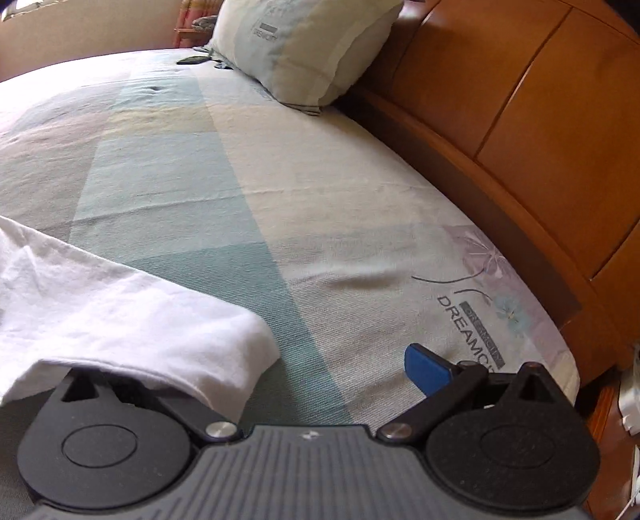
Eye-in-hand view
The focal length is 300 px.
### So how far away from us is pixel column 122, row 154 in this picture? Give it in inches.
about 11.1 inches

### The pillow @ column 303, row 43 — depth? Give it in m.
about 0.444 meters

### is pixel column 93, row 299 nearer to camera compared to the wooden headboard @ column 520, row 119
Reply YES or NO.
YES

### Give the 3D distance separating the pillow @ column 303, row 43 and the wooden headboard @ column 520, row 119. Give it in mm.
about 408 millimeters

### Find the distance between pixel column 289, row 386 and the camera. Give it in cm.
about 16.6 centimeters

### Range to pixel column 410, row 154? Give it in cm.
about 48.2 centimeters

